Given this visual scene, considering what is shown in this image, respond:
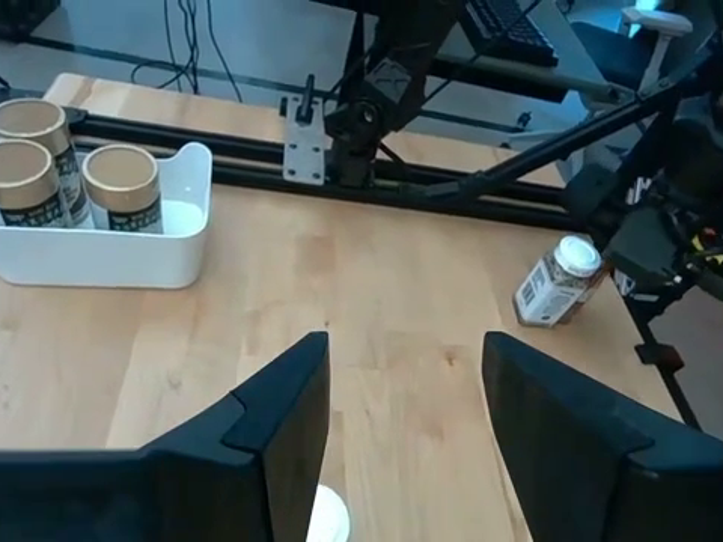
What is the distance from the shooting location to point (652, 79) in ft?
6.153

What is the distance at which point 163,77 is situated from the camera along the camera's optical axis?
2.121m

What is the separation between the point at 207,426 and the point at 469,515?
15.65 inches

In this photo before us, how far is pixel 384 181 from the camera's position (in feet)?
2.092

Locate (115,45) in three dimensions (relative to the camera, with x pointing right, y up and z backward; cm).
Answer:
(-112.0, 102.3, -220.8)

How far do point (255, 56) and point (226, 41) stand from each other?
0.171 metres

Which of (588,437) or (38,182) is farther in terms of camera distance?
(38,182)

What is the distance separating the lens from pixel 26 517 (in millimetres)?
36

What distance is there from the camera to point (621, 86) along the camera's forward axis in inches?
75.57

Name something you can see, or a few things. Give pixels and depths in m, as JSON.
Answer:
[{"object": "white tray", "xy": [85, 252], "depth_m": 0.417}]

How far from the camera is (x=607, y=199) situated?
497mm

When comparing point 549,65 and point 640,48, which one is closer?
point 549,65

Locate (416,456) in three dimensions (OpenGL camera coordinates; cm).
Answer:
(4.8, -16.2, -42.3)

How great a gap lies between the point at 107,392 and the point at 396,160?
45.2cm

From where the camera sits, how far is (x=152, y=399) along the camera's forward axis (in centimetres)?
40.2

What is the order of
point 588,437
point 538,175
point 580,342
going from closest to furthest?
point 588,437
point 580,342
point 538,175

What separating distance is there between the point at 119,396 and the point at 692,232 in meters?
0.511

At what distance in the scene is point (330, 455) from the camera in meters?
0.407
